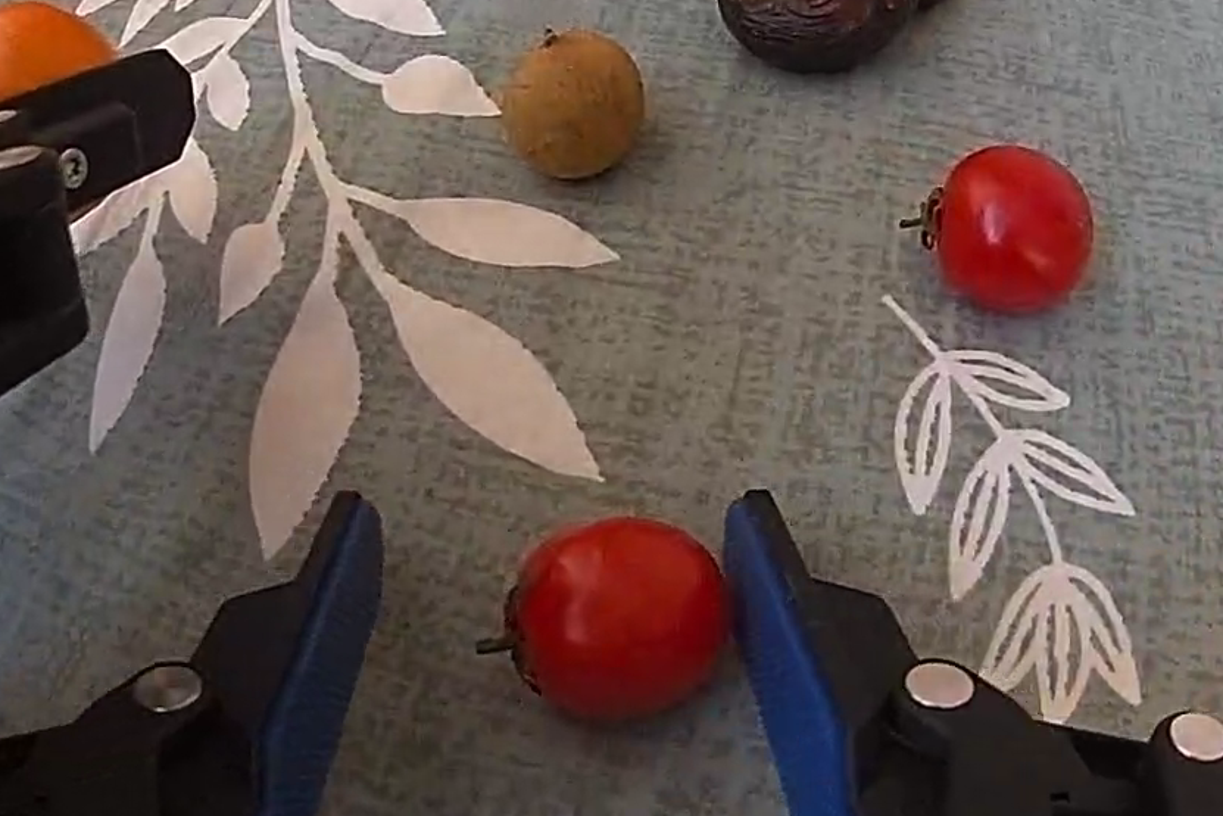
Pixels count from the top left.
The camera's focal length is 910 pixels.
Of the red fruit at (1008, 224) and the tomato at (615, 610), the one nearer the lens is the tomato.
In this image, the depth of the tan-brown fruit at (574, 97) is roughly sixteen centimetres.
